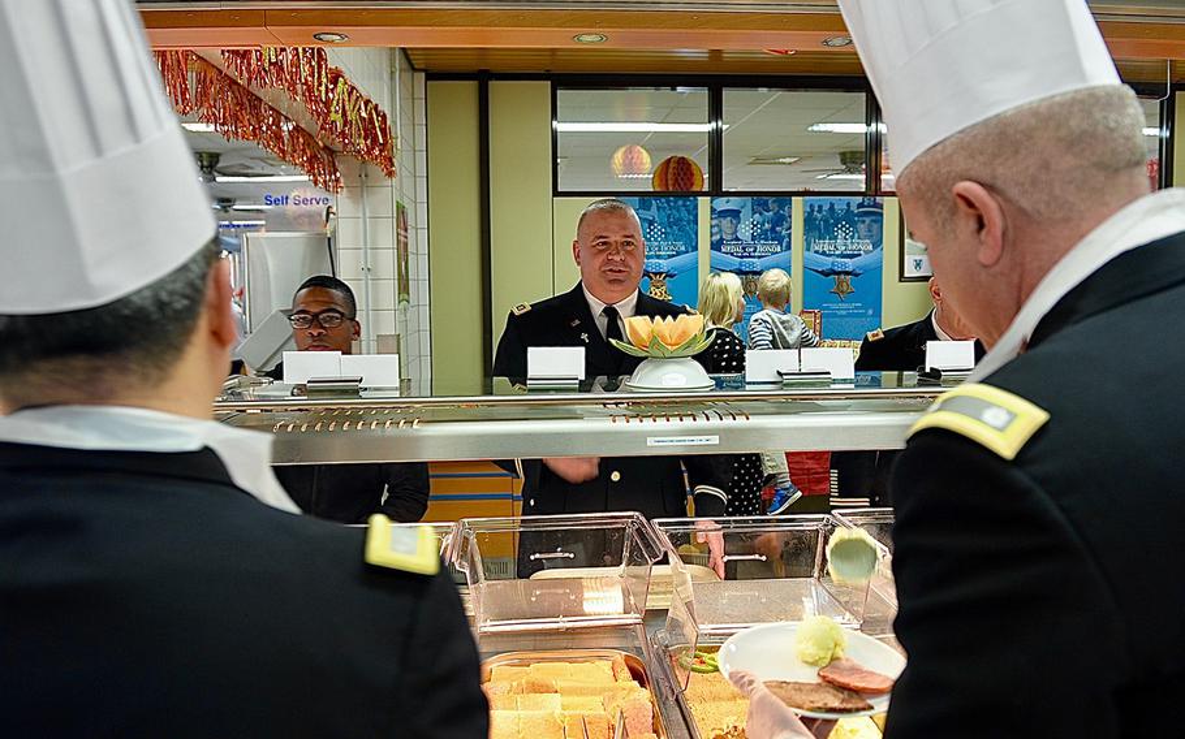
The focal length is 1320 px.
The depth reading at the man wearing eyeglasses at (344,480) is 3.91 metres.
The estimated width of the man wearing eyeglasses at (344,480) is 0.46 metres.
